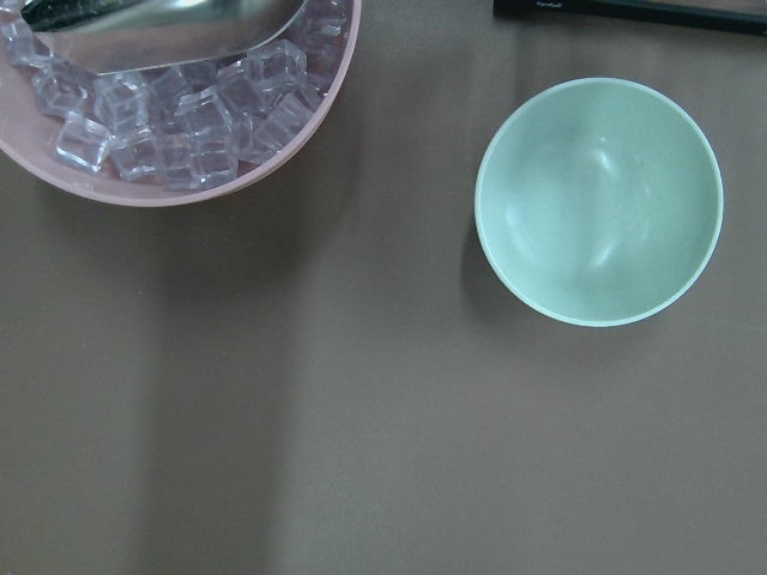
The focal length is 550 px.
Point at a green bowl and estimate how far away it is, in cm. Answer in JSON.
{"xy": [601, 200], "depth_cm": 35.0}
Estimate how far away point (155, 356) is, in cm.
35.5
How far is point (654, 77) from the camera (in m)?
0.355
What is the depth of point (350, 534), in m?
0.359
